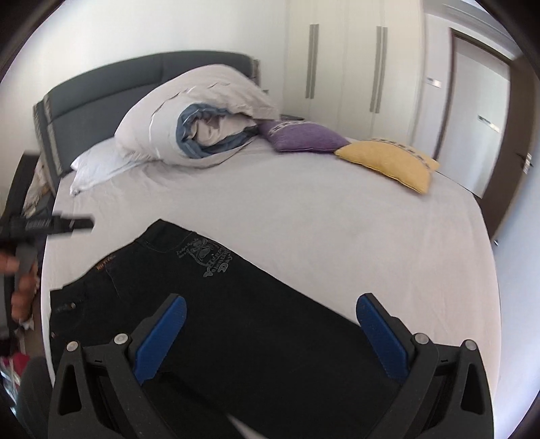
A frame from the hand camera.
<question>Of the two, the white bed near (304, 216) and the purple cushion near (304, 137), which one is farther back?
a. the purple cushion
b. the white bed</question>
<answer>a.</answer>
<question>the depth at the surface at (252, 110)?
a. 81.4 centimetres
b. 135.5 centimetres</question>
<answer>a.</answer>
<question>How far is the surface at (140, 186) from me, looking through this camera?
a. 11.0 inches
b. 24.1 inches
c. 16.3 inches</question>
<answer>b.</answer>
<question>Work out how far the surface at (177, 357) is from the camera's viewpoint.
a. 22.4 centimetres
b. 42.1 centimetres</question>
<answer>a.</answer>
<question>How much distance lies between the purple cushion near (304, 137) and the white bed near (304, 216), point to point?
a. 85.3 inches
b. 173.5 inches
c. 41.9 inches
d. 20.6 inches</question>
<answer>d.</answer>
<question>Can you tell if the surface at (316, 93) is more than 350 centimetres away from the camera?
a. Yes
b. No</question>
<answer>b.</answer>
